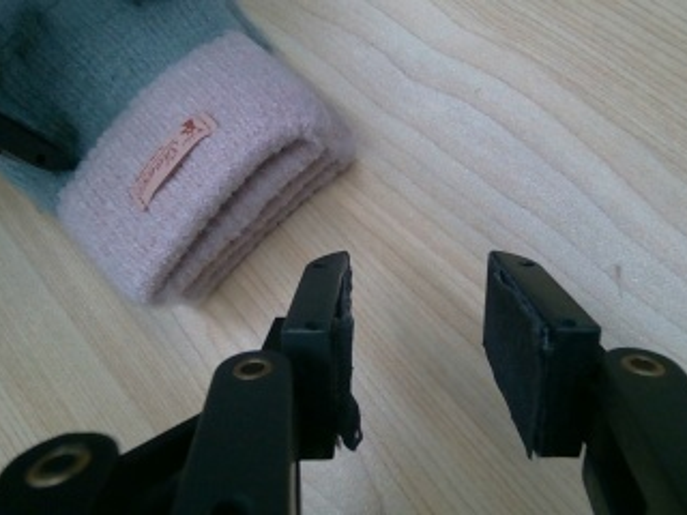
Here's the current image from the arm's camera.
What's the depth of the surface at (209, 168) in this frame? I need it in millimetres. Tell me briefly.
That's 131 millimeters.
What is the direct line distance between the surface at (63, 192) and the surface at (346, 275)? I need it in millimetres. Tell me briefly.
I get 107 millimeters.
What is the Euclidean distance between the surface at (209, 168) and the surface at (454, 380)? I need it in millimetres. Tell me briefly.
roughly 94 millimeters
How far away from the viewer does the surface at (252, 314) sit? I need it in millimetres. Tell me briefly.
Approximately 157 millimeters.
